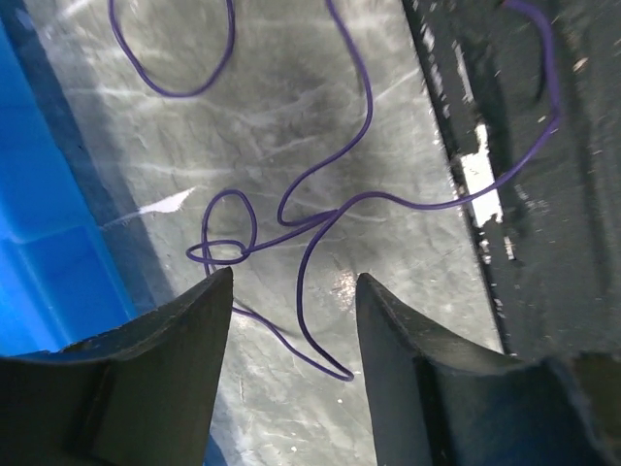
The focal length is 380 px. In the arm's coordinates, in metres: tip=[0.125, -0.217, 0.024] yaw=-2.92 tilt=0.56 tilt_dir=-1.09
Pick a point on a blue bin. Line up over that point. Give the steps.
Blue bin: at (63, 295)
Going straight down, the gripper lands at: (303, 261)
Error right in the image ≈ -0.074 m
Error up in the image ≈ 0.002 m
Image right, in the arm's axes = (cos(yaw), sin(yaw)) = (cos(-2.92), sin(-2.92)) = (-0.976, -0.220)
Image up, in the arm's axes = (-sin(yaw), cos(yaw)) = (0.220, -0.976)
Move = error right * image right + error up * image up = -0.074 * (-0.976, -0.220) + 0.002 * (0.220, -0.976) = (0.073, 0.014) m
New position = tip + move = (0.125, -0.217) + (0.073, 0.014) = (0.198, -0.203) m
Distance to move = sqrt(0.073^2 + 0.014^2) = 0.074 m
Lined up already (within 0.02 m)? 0.074 >= 0.02, so no
